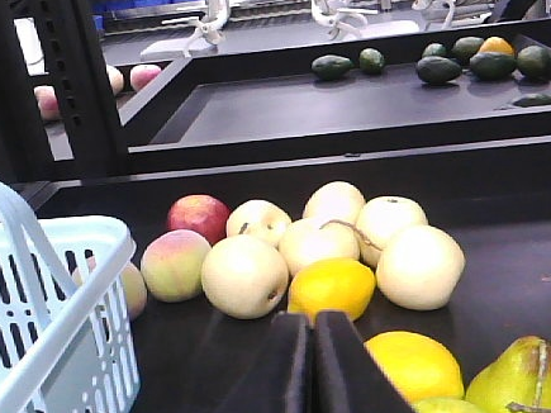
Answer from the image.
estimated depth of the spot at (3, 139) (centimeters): 88.2
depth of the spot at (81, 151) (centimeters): 87.1
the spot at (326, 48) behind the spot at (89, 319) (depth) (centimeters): 111.9
